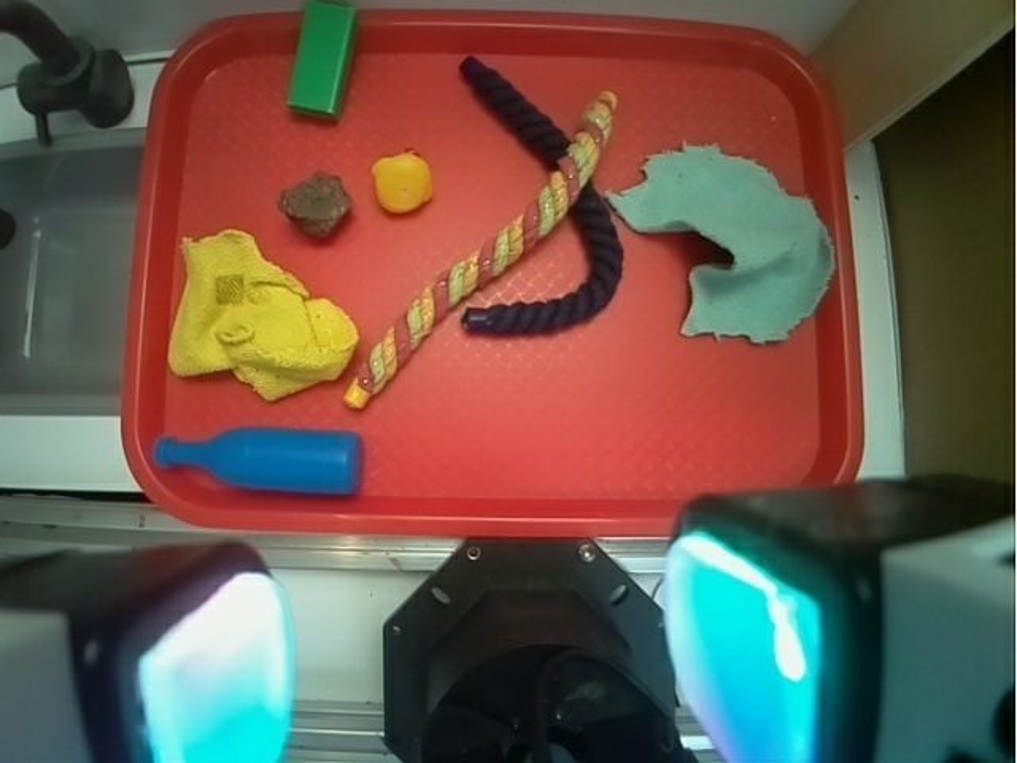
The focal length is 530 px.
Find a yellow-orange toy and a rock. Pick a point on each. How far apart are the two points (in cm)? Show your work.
Yellow-orange toy: pixel (401, 183), depth ≈ 27.5 cm
Rock: pixel (317, 202), depth ≈ 27.4 cm
Offset across the image ≈ 4.6 cm
Depth offset = 27.5 − 27.4 = 0.1 cm
Total distance = √(offset across the image² + depth offset²) = √(4.6² + 0.1²) = 4.6 cm
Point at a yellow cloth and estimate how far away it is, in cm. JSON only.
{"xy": [255, 320], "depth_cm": 25.8}
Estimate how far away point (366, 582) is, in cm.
27.7
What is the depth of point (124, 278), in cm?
28.9
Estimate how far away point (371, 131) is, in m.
0.30
